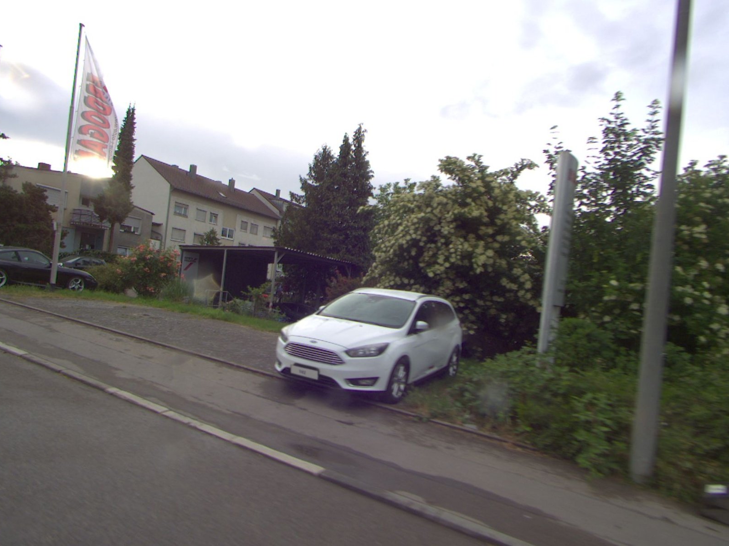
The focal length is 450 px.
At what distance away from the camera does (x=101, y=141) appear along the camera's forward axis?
14010mm

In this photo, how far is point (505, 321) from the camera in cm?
1125

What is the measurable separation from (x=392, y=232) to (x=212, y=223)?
1694 inches

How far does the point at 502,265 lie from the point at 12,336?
9687 mm

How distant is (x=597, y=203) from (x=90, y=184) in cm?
3674

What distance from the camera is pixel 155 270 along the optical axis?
17028 mm

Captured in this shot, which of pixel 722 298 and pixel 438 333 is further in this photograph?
pixel 722 298

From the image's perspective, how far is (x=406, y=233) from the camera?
11396mm

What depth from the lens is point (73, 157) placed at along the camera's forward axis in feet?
44.3

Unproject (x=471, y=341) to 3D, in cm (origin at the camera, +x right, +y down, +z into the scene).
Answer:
(275, 170, 1169)

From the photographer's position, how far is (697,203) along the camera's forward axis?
334 inches

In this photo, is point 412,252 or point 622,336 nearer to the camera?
point 622,336

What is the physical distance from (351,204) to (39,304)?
2164 centimetres

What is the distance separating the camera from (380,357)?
5607 mm

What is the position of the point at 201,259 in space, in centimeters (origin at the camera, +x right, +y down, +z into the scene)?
(-1010, -82, 2735)

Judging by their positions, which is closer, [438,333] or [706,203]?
[438,333]

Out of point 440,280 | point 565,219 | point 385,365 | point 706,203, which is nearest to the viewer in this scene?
point 385,365

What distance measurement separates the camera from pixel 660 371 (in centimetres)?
429

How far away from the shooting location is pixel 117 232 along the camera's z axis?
3660 cm

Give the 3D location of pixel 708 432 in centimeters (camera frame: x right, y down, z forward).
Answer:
(333, 150, 453)

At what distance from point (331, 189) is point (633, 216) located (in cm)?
2276

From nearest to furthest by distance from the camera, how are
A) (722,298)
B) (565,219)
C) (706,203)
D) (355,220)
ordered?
1. (565,219)
2. (722,298)
3. (706,203)
4. (355,220)

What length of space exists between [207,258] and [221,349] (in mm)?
21121
